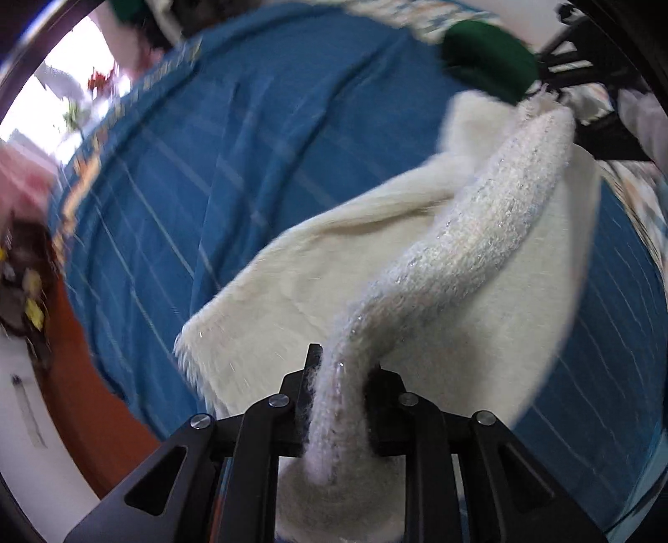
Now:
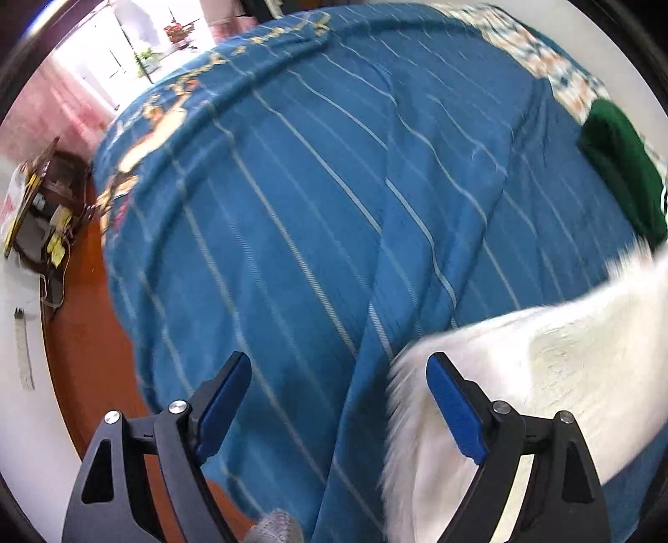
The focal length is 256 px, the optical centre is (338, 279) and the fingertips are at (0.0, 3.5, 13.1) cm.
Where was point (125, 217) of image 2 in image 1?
[72, 248]
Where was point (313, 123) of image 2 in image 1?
[181, 136]
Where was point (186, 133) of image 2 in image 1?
[100, 176]
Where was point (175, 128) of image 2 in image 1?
[94, 175]
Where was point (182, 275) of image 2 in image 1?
[105, 268]
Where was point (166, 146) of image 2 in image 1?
[89, 190]
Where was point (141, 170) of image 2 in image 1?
[79, 213]
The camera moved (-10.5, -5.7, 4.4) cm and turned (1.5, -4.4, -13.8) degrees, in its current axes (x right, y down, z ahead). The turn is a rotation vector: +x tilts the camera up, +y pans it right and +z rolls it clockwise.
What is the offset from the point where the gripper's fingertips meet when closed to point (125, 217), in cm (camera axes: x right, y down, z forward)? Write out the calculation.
Same point in image 1: (72, 248)
Lens distortion: too large to triangulate
Estimated depth ≈ 16.7 cm
Right of the camera ≈ -19.5 cm
Down from the camera ≈ -5.7 cm
Offset = (right, down, depth) − fingertips = (-19.5, -5.7, 16.7) − (0.0, 3.5, 13.1) = (-19.5, -9.2, 3.6) cm
Between the fingers? no
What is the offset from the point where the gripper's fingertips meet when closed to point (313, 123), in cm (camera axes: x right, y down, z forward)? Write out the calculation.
Same point in image 1: (181, 136)
Lens distortion: too large to triangulate
Estimated depth ≈ 19.1 cm
Right of the camera ≈ -2.2 cm
Down from the camera ≈ -13.5 cm
Offset = (right, down, depth) − fingertips = (-2.2, -13.5, 19.1) − (0.0, 3.5, 13.1) = (-2.2, -17.0, 6.0) cm
Between the fingers? no
